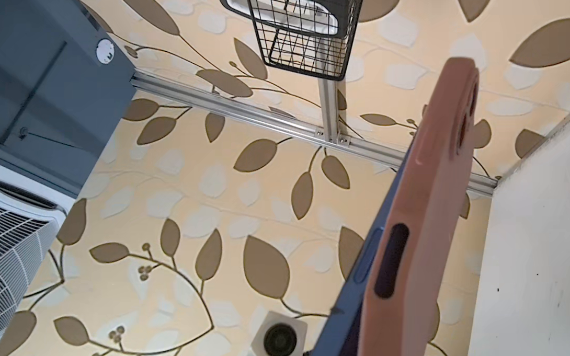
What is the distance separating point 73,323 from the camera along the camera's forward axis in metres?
0.870

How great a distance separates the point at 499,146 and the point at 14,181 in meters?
2.412

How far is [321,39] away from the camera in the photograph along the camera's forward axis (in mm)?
380

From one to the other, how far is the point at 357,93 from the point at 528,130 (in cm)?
34.1

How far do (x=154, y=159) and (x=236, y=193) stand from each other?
222 millimetres

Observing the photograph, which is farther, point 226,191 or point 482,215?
point 226,191

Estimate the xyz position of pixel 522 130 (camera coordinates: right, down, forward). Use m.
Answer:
(0.448, -0.088, 0.585)

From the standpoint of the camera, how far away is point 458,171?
12.1 centimetres

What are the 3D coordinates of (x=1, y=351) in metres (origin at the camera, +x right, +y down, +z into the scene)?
(-0.553, 0.337, 0.876)

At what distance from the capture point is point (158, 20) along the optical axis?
31.33 inches

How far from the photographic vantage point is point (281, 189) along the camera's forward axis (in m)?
0.903

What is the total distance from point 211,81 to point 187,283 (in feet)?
1.467

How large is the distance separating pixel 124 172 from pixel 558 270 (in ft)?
3.106

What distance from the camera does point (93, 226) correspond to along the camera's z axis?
3.096ft

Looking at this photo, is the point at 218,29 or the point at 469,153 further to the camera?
the point at 218,29

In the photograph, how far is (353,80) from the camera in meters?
0.680

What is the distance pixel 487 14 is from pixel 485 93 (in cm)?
15.6

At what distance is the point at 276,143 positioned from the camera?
0.950 m

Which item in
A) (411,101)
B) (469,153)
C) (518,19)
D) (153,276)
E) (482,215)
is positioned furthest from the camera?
(153,276)

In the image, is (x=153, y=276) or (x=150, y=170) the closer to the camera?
(x=153, y=276)

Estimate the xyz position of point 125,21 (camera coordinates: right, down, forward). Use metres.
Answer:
(-0.306, -0.297, 0.856)

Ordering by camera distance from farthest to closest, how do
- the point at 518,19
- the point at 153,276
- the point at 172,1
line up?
1. the point at 153,276
2. the point at 172,1
3. the point at 518,19

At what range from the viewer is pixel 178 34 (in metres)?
0.812
